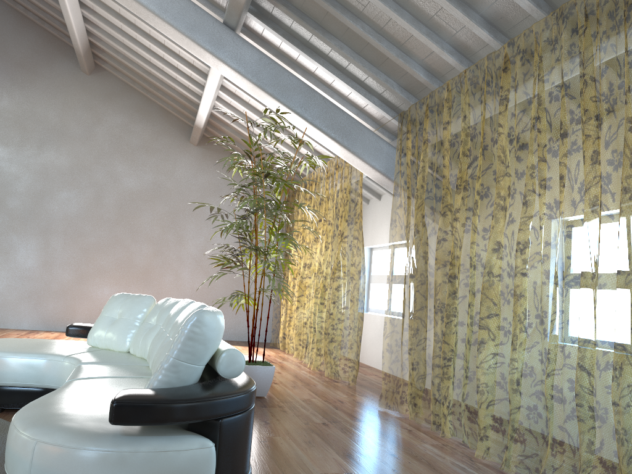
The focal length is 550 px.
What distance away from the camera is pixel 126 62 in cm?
790

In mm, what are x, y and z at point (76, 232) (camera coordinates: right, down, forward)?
(-3750, -63, 8583)

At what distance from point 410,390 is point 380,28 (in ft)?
31.2

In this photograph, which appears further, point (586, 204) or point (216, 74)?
point (586, 204)

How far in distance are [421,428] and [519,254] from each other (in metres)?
9.53

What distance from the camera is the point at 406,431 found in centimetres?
379

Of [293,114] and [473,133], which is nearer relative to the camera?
[293,114]

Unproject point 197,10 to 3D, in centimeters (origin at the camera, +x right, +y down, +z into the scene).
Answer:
(-105, -200, 484)

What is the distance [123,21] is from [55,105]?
2683 millimetres

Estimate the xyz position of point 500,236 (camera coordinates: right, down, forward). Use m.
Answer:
(4.29, -0.01, 12.72)

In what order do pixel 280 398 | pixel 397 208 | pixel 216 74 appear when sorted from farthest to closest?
pixel 397 208
pixel 216 74
pixel 280 398

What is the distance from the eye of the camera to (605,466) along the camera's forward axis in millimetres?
6663

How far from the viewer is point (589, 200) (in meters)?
10.6

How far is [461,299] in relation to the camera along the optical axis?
9.64m

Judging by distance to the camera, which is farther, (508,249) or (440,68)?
(508,249)

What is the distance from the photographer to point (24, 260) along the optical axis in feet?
27.4

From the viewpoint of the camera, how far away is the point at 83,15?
7.32m

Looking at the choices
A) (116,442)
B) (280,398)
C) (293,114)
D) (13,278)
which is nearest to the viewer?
(116,442)

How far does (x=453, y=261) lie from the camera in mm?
14637

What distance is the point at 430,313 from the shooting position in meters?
9.17

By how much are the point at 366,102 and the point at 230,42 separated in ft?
4.53

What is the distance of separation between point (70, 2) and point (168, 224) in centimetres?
360

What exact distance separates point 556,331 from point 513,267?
3.72 m
